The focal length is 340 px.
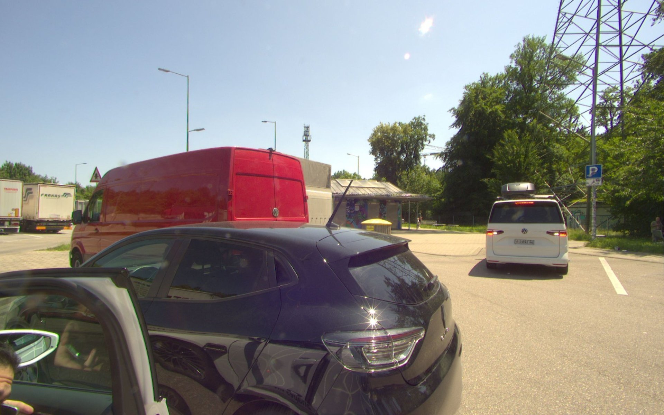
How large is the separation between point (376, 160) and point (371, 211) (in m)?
39.9

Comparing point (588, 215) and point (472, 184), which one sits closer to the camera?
point (588, 215)

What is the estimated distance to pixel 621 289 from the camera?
22.6 ft

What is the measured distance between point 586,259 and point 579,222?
30424 mm

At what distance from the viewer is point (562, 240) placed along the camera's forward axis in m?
8.06

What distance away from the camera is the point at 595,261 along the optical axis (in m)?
11.1

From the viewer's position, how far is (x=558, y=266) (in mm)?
8038

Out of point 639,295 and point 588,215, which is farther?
point 588,215

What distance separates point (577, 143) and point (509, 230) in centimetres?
5554

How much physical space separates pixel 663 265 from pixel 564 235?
5110mm

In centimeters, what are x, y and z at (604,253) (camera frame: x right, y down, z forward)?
(1058, 149, 1321)

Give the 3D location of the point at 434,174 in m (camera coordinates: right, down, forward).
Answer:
(17.00, -6.37, 56.55)

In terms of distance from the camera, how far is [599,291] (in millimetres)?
6756

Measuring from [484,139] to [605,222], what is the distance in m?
22.7

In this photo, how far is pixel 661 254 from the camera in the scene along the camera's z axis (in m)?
12.7

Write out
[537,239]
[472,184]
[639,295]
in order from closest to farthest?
1. [639,295]
2. [537,239]
3. [472,184]

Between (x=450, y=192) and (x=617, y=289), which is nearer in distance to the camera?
(x=617, y=289)

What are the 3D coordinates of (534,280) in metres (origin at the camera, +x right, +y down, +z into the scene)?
(4.67, 1.49, 7.86)

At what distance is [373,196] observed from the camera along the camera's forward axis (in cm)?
2793

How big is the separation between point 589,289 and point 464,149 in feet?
158

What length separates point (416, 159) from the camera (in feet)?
209

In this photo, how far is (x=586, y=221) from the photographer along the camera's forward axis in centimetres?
3583

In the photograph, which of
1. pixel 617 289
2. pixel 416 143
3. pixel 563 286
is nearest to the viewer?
pixel 617 289
